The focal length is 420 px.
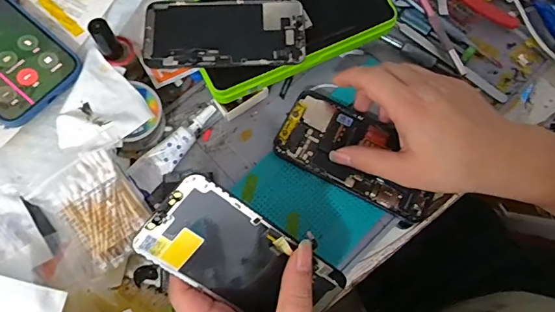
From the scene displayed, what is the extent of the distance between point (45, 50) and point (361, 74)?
10.43 inches

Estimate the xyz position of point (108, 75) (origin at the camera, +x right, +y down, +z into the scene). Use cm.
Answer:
(-14.6, -7.0, 36.4)

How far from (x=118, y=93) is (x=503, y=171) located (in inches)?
12.13

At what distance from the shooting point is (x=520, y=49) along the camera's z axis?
0.433 m

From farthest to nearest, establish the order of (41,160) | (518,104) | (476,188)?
1. (518,104)
2. (41,160)
3. (476,188)

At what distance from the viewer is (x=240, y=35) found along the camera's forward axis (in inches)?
15.14

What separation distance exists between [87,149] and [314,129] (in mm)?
193

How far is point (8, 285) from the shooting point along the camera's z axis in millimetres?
297

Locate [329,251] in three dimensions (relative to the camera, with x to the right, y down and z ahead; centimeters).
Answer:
(4.4, 8.2, 36.2)

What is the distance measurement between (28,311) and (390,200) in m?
0.292

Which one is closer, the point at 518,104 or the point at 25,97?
the point at 25,97

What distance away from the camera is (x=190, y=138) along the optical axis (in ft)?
1.239

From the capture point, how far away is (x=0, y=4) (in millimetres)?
359

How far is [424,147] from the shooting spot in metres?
0.313

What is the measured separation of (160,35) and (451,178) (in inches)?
10.88

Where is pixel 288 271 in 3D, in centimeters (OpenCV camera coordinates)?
(0.7, 7.7, 28.2)

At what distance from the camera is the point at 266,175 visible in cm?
37.6

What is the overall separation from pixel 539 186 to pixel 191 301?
9.97 inches

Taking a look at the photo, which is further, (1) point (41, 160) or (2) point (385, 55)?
(2) point (385, 55)

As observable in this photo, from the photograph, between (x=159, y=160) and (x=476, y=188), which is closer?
(x=476, y=188)

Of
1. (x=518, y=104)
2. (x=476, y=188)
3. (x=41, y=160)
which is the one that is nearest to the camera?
(x=476, y=188)

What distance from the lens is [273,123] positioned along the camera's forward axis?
398 mm

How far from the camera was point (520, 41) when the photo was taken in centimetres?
43.7
